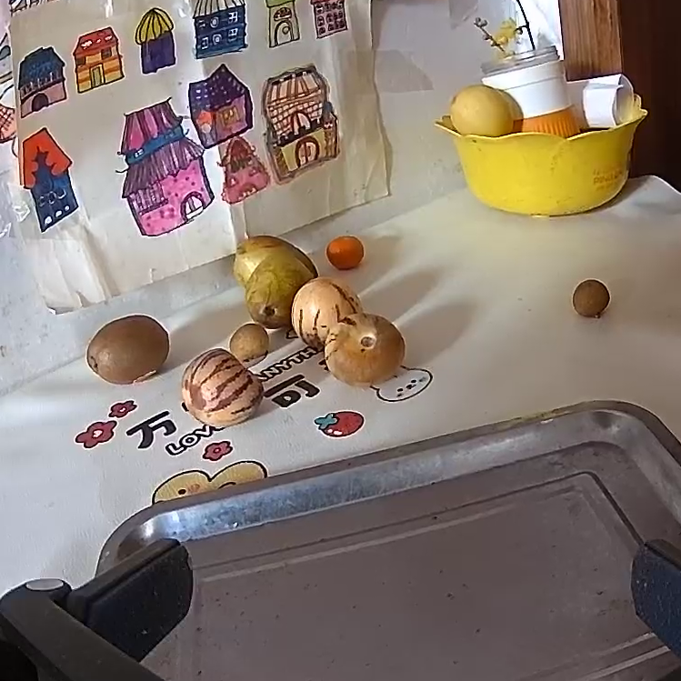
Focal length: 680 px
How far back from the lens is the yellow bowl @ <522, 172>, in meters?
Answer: 0.600
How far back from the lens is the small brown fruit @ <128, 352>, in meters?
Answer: 0.472
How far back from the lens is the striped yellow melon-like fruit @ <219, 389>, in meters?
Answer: 0.403
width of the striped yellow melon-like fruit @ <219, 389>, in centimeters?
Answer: 4.9
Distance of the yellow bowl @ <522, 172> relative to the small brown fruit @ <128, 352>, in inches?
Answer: 14.8
